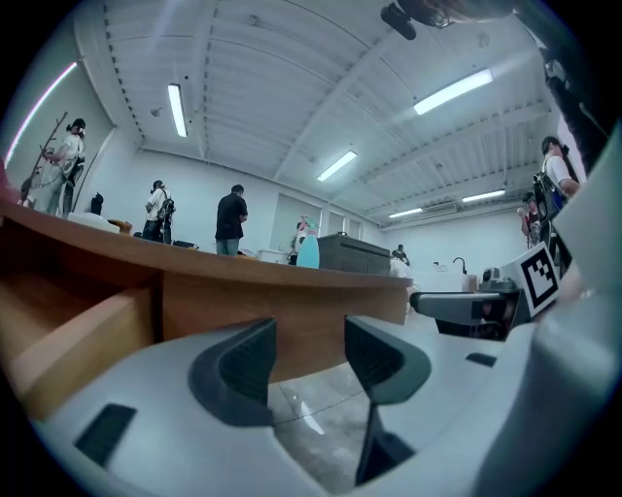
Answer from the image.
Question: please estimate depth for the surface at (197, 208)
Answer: 2.75m

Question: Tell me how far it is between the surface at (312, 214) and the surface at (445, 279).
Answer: 3.67m

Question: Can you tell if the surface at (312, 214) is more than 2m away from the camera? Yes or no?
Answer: yes

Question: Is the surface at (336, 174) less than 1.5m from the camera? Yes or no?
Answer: no

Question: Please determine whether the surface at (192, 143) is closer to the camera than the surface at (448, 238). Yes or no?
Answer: yes

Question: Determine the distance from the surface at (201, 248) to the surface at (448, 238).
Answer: 6.79m

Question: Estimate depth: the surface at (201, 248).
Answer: 2.76m

